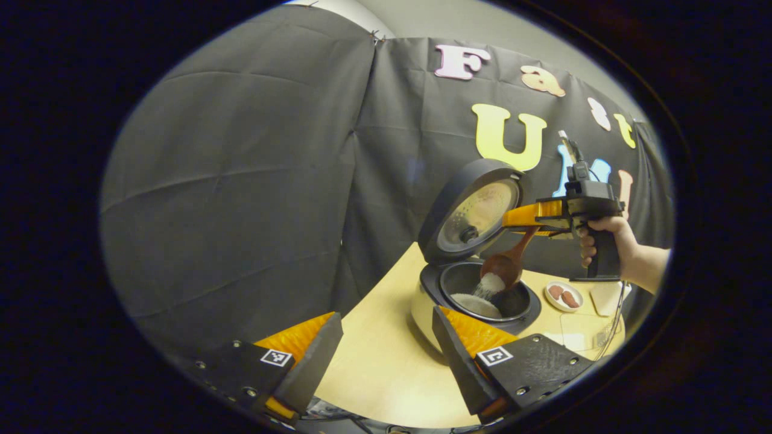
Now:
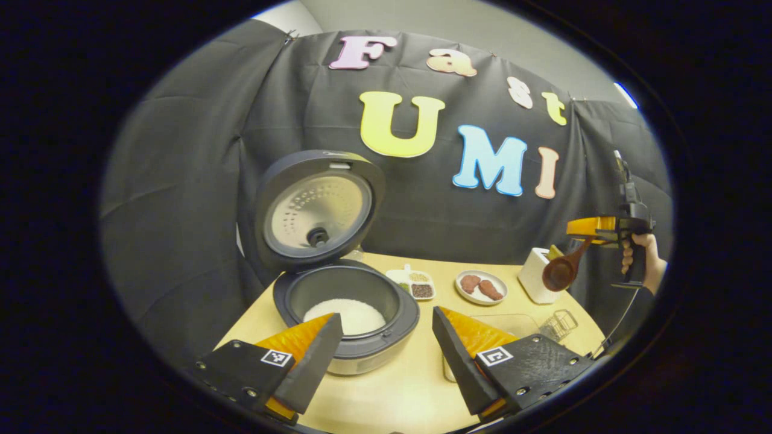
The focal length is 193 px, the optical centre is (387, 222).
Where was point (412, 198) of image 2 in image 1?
hidden
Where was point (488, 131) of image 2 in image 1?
[581, 152]
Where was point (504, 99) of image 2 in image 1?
[590, 121]
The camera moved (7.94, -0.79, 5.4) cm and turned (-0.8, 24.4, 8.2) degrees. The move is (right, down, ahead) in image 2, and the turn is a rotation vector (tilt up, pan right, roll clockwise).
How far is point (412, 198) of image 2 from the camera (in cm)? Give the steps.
In image 1: hidden, so can't triangulate
Depth ≈ 63.8 cm
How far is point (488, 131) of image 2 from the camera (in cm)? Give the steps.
In image 1: (581, 152)
Lens distortion: too large to triangulate
Depth ≈ 53.3 cm
